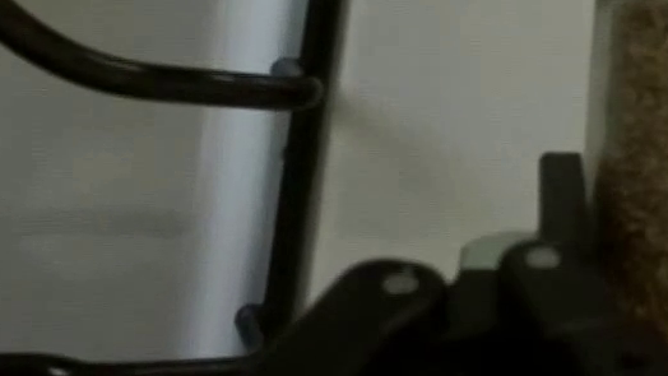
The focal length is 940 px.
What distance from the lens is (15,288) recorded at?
231 millimetres

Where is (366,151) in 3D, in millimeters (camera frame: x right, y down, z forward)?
(8, -9, 222)

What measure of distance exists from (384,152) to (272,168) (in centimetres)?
2.6

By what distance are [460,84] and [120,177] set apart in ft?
0.267

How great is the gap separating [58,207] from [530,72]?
0.114 metres

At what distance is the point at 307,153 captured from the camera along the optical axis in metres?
0.218

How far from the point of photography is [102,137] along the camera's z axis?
0.750 ft

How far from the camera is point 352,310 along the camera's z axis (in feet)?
0.379

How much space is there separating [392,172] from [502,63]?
0.038 meters

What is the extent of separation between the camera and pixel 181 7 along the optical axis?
223 mm

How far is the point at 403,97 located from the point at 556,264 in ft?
0.344

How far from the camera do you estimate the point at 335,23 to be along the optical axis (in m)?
0.212

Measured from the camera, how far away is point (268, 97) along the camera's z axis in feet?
0.597

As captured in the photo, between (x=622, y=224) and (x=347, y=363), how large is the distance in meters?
0.057

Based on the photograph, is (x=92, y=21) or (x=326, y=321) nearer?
(x=326, y=321)

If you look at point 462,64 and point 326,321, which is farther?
point 462,64

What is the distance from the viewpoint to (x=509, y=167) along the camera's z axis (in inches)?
9.25

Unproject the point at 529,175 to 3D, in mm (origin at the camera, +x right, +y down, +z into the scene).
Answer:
(50, -3, 238)

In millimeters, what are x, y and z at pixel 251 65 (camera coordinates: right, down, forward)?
(-18, -28, 222)

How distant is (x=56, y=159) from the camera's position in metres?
0.227
